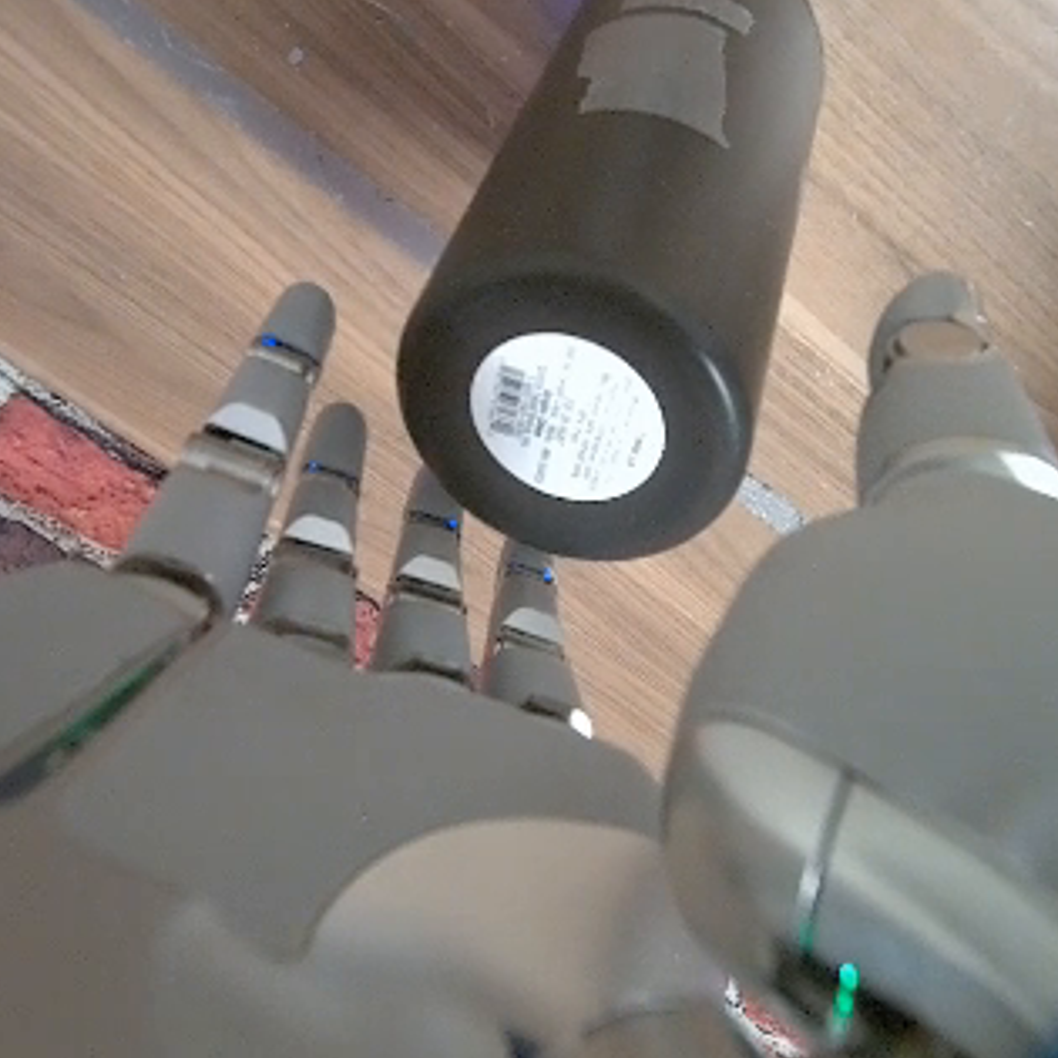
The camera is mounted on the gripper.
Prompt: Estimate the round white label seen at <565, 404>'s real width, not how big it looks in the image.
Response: 3.8 centimetres

